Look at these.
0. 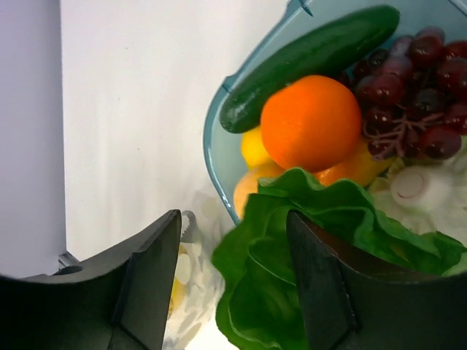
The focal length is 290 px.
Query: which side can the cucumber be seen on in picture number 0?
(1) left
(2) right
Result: (2)
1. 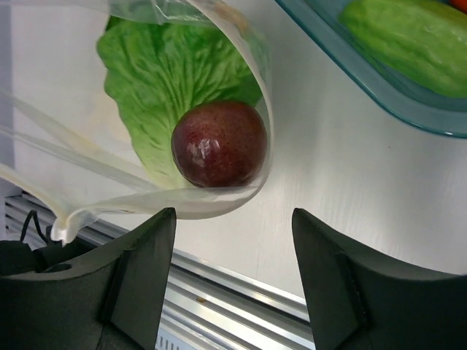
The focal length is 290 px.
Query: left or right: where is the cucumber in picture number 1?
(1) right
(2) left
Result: (1)
